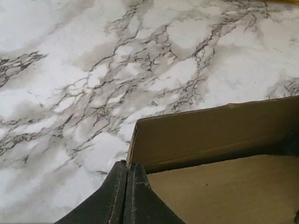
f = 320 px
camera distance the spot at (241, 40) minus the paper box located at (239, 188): 23 cm.
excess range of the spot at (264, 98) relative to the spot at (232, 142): 18 cm.
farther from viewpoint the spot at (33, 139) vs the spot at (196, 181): The spot at (33, 139).
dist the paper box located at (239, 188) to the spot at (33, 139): 17 cm.
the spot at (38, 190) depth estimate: 25 cm.
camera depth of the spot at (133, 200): 10 cm.
